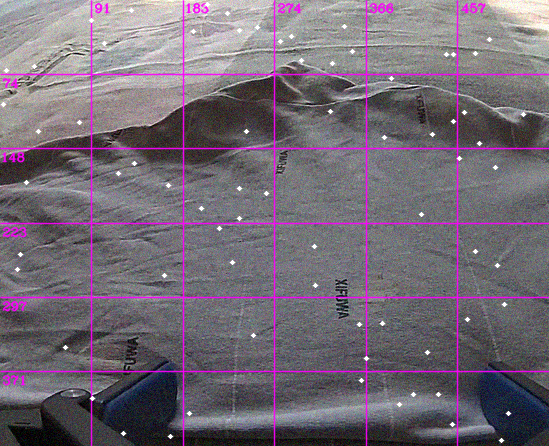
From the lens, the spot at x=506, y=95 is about 28.3 centimetres away.
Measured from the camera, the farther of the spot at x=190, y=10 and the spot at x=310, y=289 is the spot at x=190, y=10.
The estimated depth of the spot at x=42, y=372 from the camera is 16.3 centimetres.
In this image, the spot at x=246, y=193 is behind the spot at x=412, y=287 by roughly 5.4 centimetres.
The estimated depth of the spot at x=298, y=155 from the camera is 24.0 centimetres.
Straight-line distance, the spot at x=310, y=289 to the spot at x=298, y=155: 8.7 centimetres.
